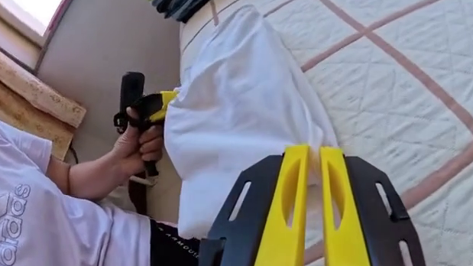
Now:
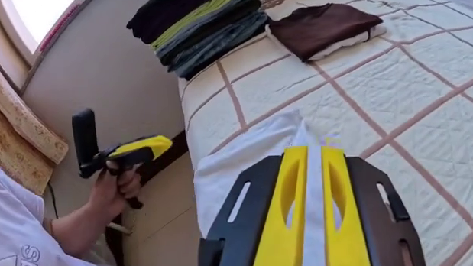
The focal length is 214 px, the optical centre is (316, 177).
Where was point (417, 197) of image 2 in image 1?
[394, 90]
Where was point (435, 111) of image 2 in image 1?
[430, 5]
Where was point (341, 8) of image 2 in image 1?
out of view
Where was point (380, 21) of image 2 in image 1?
out of view
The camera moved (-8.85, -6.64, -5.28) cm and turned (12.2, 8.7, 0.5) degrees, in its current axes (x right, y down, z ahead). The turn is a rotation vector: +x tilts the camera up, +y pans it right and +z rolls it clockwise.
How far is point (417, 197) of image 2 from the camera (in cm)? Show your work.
In image 1: (394, 90)
Lens distortion: too large to triangulate
Estimated depth ≈ 26.0 cm
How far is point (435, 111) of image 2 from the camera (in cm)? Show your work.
In image 1: (430, 5)
Lens distortion: too large to triangulate
Estimated depth ≈ 32.0 cm
